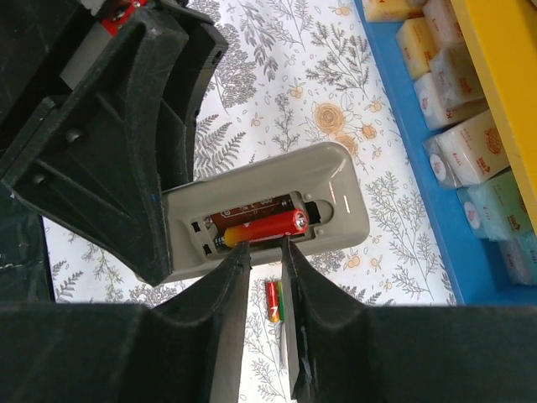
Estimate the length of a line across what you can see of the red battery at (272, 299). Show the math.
Physical size ≈ 4.4 cm
Edges: (271, 281), (274, 322)
Apparent size = √((274 − 271)² + (322 − 281)²) = 41 px
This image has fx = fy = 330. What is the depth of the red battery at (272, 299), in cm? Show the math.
Distance = focal length × physical size ÷ apparent size = 330 × 4.4 ÷ 41 = 35.4 cm
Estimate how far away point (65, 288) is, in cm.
32.8
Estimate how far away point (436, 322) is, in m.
0.033
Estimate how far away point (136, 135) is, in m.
0.127
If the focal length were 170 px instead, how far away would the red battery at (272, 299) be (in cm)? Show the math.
Distance = focal length × physical size ÷ apparent size = 170 × 4.4 ÷ 41 = 18.2 cm
